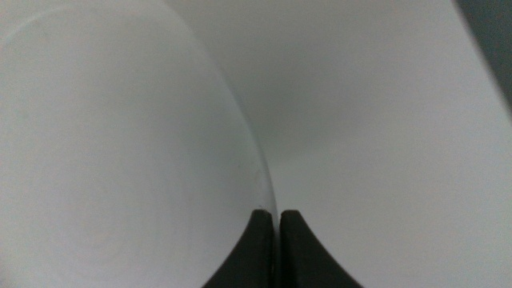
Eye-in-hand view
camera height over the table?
21.7 centimeters

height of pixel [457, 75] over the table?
0.0 centimeters

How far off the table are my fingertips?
10.0 centimeters

